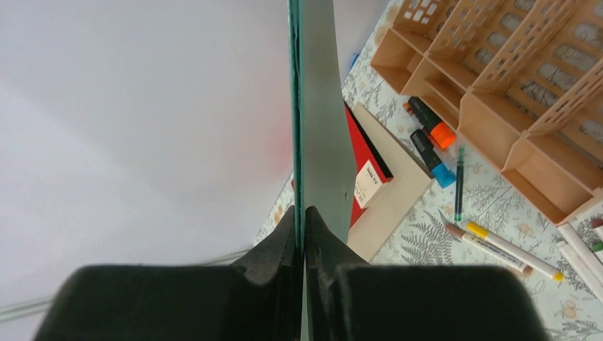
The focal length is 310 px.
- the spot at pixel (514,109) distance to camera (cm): 38
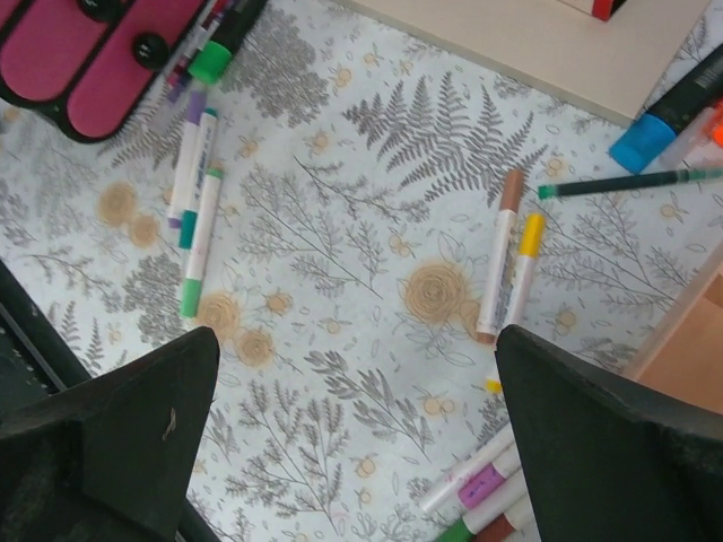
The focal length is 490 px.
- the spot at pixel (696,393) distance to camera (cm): 29
